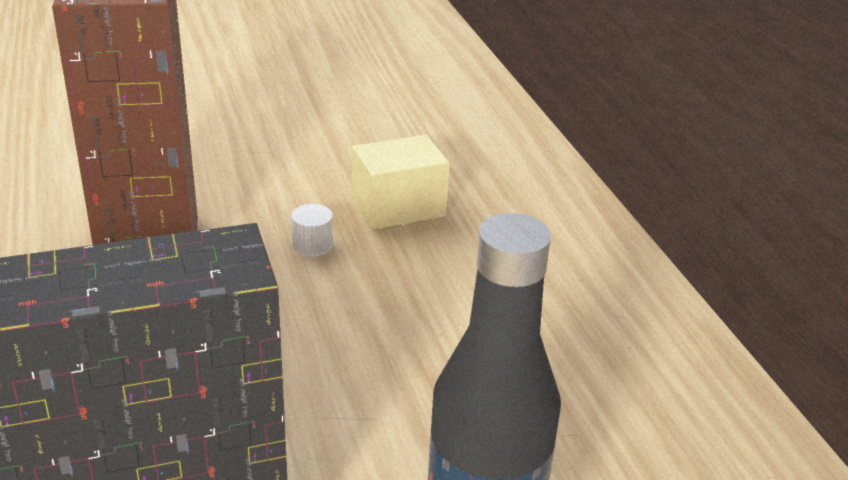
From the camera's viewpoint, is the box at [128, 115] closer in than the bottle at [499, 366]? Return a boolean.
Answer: False
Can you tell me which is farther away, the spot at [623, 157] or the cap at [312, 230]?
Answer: The spot at [623, 157]
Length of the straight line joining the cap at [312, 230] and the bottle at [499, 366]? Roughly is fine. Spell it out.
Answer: Thirty-seven centimetres
